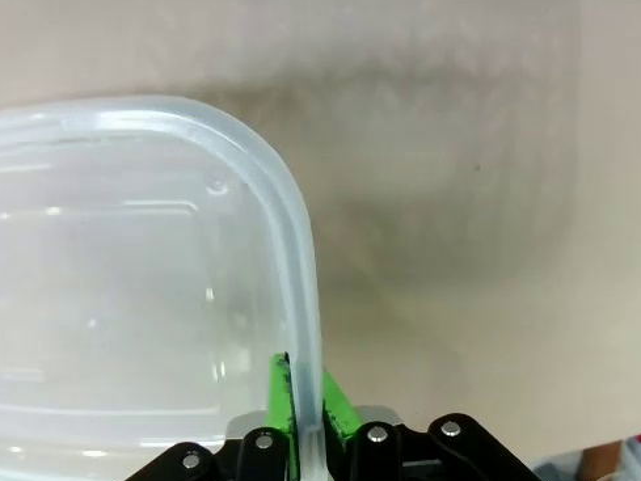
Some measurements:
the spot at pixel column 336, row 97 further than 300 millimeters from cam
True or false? false
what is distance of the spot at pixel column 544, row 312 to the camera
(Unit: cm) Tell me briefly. The spot at pixel column 544, row 312 is at a depth of 22.5 centimeters.
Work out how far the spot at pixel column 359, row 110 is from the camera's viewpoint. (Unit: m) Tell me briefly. The depth of the spot at pixel column 359, row 110 is 0.191 meters.
